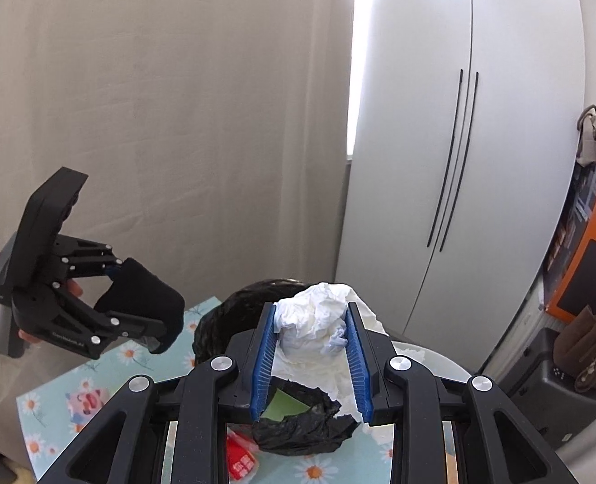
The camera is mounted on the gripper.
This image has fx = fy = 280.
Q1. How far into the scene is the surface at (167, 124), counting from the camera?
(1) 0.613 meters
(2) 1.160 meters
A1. 1

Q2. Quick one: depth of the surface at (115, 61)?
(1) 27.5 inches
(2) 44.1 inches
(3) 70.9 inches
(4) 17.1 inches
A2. 4

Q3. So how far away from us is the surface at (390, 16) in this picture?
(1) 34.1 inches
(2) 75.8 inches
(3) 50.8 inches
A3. 1

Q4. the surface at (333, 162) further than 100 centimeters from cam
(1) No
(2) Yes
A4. 2

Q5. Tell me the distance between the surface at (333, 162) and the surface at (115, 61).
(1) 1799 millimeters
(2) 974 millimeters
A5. 2

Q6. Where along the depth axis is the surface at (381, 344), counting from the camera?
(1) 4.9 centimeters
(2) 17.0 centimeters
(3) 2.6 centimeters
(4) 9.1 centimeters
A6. 4

